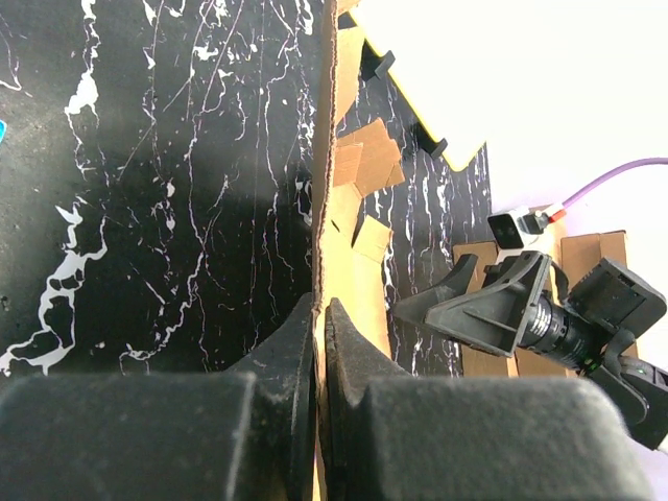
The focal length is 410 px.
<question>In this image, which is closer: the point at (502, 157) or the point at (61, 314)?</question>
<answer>point at (61, 314)</answer>
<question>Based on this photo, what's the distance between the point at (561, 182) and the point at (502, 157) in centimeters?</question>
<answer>12.7</answer>
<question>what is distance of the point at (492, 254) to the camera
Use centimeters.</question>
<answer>57.5</answer>
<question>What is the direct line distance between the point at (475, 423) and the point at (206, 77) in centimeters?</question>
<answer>31.2</answer>
